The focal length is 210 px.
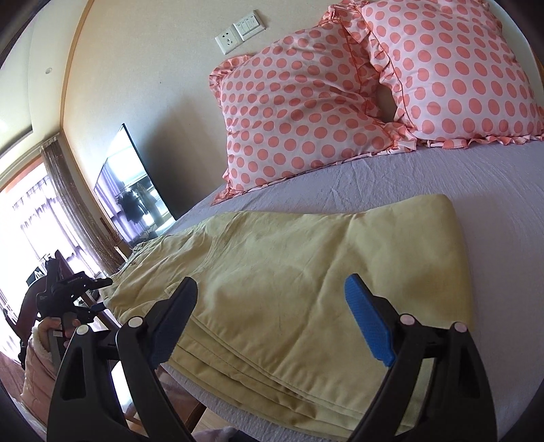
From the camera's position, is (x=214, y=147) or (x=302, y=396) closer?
(x=302, y=396)

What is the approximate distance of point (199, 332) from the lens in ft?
0.535

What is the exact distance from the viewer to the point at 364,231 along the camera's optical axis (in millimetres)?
172

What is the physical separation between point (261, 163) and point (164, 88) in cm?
65.1

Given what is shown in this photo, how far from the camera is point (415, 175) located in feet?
0.794

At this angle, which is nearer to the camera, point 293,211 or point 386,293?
point 386,293

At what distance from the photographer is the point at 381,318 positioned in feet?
0.234

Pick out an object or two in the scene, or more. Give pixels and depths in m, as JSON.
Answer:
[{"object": "pants", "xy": [306, 282], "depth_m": 0.169}]

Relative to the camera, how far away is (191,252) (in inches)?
13.16

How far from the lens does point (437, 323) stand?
0.080 m

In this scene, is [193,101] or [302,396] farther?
[193,101]

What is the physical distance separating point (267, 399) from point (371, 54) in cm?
58.3

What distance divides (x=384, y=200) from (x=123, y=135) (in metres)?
1.018

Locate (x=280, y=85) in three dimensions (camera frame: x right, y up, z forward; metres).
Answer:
(0.020, 0.322, 0.425)

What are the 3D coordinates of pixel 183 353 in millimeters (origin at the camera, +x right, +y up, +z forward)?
(-76, -114, 143)

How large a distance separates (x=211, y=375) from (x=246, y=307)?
69mm

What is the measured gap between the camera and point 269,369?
0.112 metres

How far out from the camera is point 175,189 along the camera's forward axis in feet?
3.402
